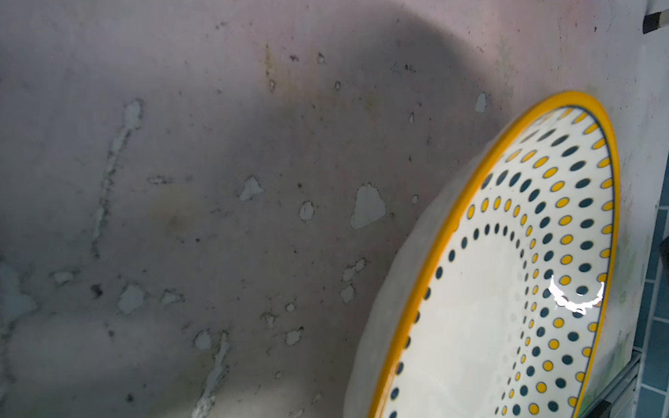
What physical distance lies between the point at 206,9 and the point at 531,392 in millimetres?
233

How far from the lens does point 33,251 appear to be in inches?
3.15

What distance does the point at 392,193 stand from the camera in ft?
0.48

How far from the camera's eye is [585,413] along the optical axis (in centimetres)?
37.5

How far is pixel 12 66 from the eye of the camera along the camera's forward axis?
7.9 cm

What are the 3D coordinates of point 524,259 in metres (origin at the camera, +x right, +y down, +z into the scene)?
(0.103, 0.026, 0.161)

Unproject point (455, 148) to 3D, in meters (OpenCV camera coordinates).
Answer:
(0.067, -0.030, 0.172)

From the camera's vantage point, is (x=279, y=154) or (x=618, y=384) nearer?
(x=279, y=154)

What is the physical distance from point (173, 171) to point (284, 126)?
0.130ft

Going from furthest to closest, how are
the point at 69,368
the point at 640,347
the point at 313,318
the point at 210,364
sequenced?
the point at 640,347 > the point at 313,318 > the point at 210,364 > the point at 69,368

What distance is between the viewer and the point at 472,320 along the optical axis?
0.14 metres

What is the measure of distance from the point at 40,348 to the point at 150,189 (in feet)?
0.16

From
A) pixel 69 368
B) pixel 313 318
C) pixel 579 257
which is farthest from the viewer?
pixel 579 257

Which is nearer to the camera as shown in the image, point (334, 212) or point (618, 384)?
point (334, 212)

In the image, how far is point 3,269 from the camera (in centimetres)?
7.7

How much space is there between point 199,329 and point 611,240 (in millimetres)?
197

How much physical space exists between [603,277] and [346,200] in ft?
0.49

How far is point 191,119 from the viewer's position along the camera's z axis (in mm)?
100

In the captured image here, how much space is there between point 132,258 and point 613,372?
2.137ft

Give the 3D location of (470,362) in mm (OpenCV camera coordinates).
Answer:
(68, 73, 144)

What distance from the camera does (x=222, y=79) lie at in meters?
0.10

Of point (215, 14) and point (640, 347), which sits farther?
point (640, 347)

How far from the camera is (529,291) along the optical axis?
0.556 feet
